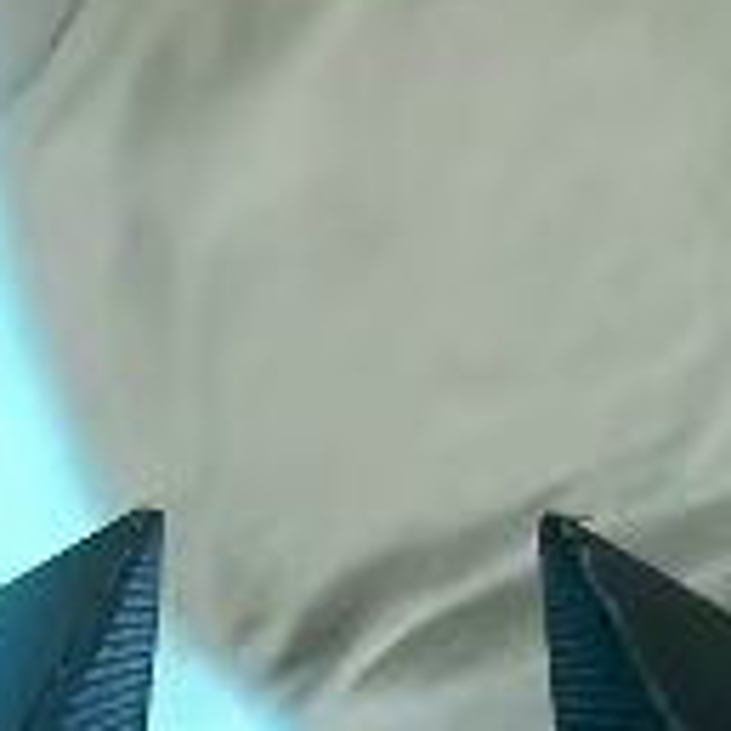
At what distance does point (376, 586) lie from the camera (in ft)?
1.05

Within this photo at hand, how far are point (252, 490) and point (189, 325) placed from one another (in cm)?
4.8

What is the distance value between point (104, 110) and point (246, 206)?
0.110 ft

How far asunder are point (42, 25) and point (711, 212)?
0.16m

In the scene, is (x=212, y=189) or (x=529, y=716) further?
(x=529, y=716)

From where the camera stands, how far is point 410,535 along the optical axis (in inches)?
12.40

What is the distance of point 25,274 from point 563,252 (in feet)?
0.37

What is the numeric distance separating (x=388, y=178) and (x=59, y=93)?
0.213 feet

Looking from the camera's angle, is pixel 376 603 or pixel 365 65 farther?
pixel 376 603

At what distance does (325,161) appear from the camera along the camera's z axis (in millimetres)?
238

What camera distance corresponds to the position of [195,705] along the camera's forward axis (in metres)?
0.32

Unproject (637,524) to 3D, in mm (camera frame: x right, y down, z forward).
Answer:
(71, 42, 358)

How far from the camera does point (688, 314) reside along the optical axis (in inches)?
12.31

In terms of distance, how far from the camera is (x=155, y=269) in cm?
23.6

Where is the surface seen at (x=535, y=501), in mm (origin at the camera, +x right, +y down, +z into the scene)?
(41, 33, 330)

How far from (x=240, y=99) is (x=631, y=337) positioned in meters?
0.12

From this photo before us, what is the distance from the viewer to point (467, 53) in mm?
238

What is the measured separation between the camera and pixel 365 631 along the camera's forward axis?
330 mm

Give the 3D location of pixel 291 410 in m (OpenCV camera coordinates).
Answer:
(-0.015, 0.009, 0.273)

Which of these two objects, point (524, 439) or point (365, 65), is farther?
point (524, 439)

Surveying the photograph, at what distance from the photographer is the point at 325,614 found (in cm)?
31.9
